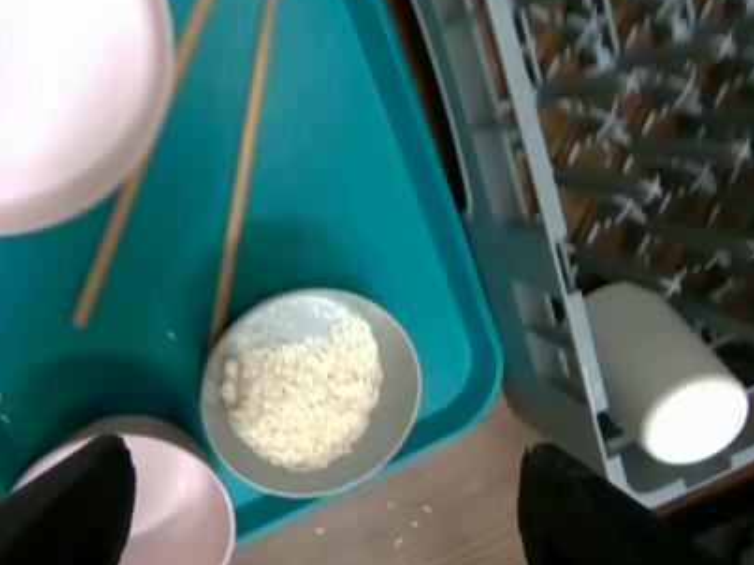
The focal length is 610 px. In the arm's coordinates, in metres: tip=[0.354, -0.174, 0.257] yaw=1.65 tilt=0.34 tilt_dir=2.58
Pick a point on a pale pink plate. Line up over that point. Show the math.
Pale pink plate: at (184, 521)
Where the gripper would land: (234, 228)
Gap right in the image ~ -0.034 m
Gap up in the image ~ -0.173 m
Image right, in the arm's axes = (cos(yaw), sin(yaw)) = (cos(1.65), sin(1.65)) = (-0.079, 0.997)
Image up, in the arm's axes = (-sin(yaw), cos(yaw)) = (-0.997, -0.079)
Move = gap right * image right + gap up * image up = -0.034 * (-0.079, 0.997) + (-0.173) * (-0.997, -0.079) = (0.175, -0.020) m
New position = tip + move = (0.354, -0.174) + (0.175, -0.020) = (0.529, -0.194) m
Length of the move = sqrt(0.175**2 + (-0.020)**2) = 0.176 m
Already lined up (within 0.02 m)? 0.176 >= 0.02, so no
